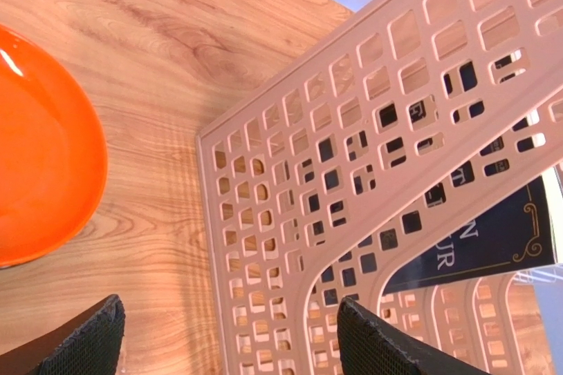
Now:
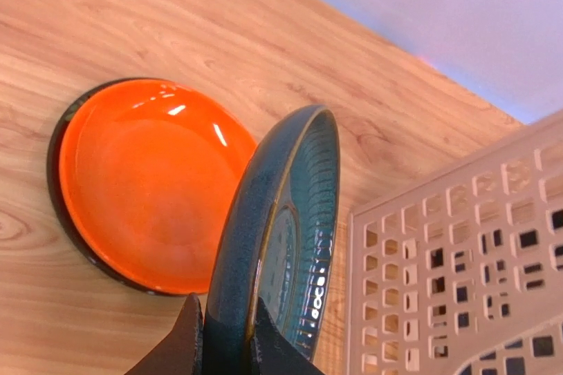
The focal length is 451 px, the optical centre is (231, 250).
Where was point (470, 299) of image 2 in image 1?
[320, 207]
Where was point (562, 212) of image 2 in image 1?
[390, 108]
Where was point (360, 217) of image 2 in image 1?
[206, 139]
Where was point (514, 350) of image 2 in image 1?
[365, 247]
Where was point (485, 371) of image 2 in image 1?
[344, 271]
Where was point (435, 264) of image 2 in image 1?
[284, 178]
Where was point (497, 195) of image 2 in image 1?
[328, 98]
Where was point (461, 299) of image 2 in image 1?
[313, 209]
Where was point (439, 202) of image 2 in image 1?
[279, 112]
